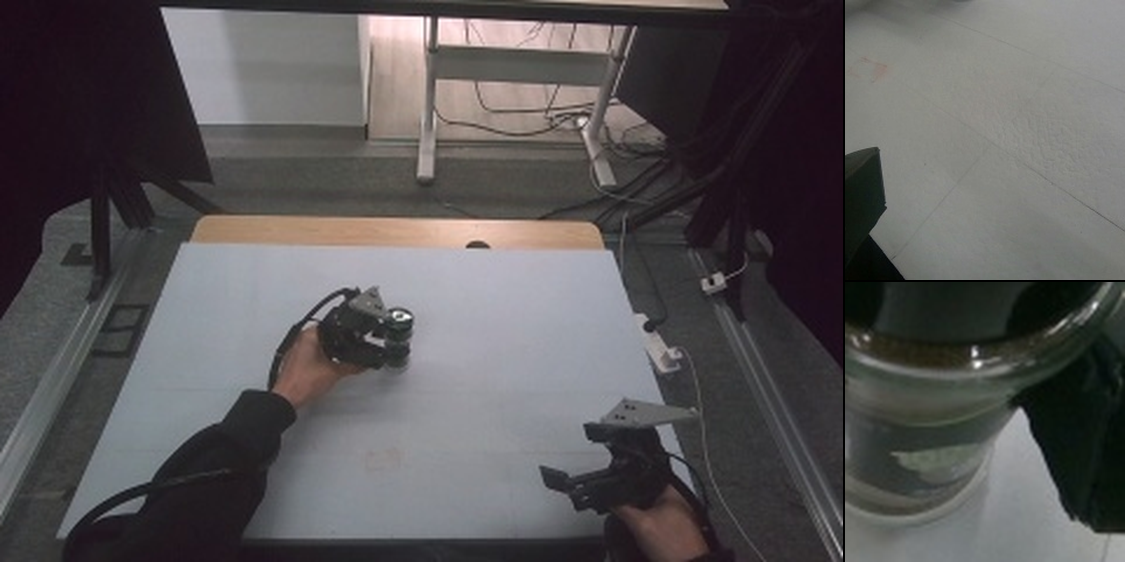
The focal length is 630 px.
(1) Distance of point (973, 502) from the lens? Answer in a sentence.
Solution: Point (973, 502) sits 14.2 cm from the camera.
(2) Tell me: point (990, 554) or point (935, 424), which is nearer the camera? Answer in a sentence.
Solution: For point (990, 554) versus point (935, 424), closer to the camera is point (935, 424).
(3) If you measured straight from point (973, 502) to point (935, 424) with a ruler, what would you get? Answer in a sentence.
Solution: The real-world distance between point (973, 502) and point (935, 424) is approximately 6.9 cm.
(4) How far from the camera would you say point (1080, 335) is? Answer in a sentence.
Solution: From the viewpoint of this photo, point (1080, 335) is 6.7 cm away.
